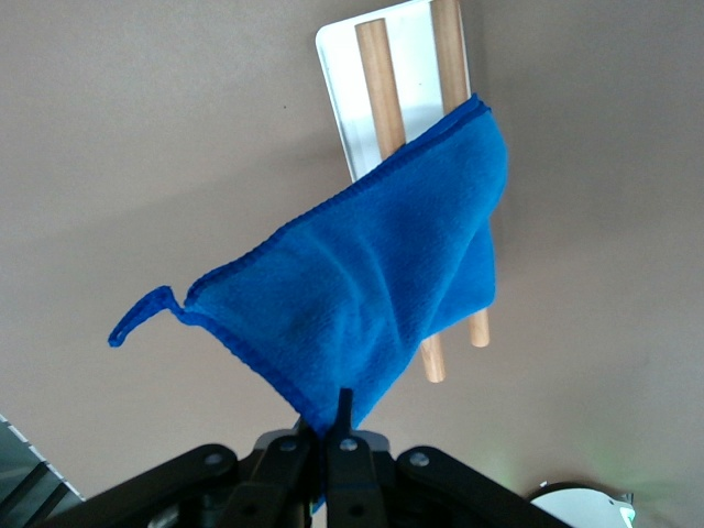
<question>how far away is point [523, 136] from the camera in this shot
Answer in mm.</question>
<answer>354 mm</answer>
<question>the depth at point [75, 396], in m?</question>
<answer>0.492 m</answer>
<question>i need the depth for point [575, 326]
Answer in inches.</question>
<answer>17.8 in</answer>
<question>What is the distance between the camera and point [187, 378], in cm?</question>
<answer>48.1 cm</answer>
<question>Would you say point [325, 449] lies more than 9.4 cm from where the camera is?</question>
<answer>yes</answer>
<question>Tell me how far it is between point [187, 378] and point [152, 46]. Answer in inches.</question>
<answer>13.3 in</answer>
